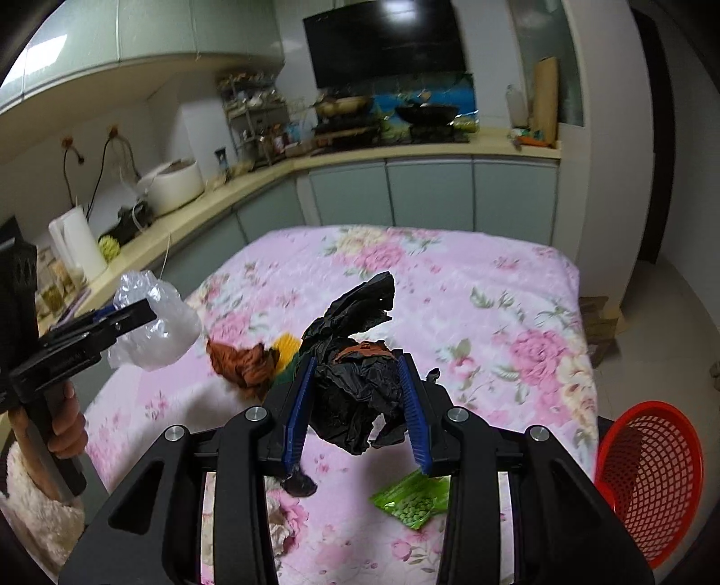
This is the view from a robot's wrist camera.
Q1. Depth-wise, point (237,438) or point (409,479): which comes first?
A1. Point (237,438) is the nearer one.

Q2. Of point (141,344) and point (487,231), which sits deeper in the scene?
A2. Point (487,231) sits farther back.

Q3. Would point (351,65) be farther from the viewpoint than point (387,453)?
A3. Yes

